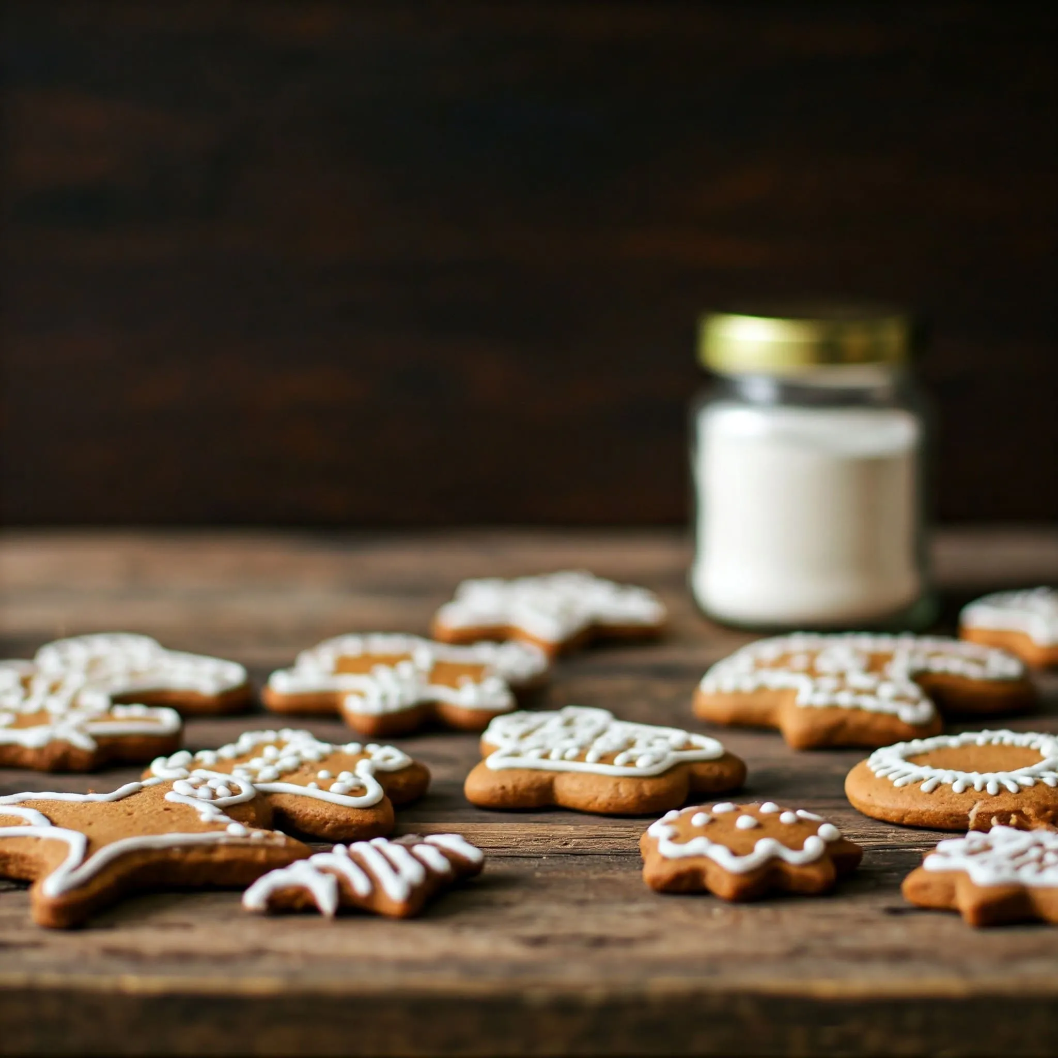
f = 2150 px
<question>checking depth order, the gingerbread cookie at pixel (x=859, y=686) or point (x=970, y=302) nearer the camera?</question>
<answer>the gingerbread cookie at pixel (x=859, y=686)</answer>
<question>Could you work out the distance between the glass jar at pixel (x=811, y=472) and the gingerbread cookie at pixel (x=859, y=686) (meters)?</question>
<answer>around 0.090 meters</answer>
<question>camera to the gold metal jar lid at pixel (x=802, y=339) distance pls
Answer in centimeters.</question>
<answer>around 61.0 centimeters</answer>
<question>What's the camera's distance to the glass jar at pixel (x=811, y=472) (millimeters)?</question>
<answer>around 623 millimeters</answer>
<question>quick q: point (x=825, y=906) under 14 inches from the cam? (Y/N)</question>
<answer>N</answer>
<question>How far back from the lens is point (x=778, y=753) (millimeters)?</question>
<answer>around 545 millimeters</answer>
